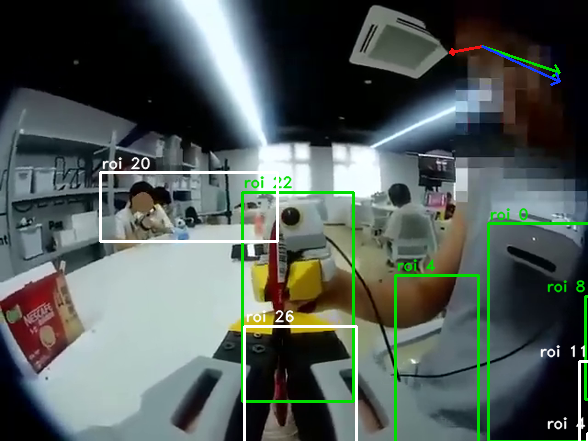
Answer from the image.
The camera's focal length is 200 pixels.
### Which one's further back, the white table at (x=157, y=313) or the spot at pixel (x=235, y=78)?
the spot at pixel (x=235, y=78)

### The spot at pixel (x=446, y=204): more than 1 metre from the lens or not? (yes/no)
yes

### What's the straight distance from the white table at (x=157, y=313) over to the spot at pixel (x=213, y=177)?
around 1.74 metres

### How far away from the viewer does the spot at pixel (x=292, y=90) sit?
around 2.52 metres

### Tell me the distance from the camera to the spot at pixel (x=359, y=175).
around 4.80 metres

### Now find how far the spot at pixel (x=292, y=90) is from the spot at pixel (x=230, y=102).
around 1.06 metres

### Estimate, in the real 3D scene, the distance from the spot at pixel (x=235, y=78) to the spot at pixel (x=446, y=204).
around 3.22 metres

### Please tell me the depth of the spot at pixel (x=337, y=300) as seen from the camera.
around 0.26 metres

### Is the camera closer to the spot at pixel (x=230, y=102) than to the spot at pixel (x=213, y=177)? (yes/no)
no

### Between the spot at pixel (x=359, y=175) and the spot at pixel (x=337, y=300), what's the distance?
around 5.07 metres

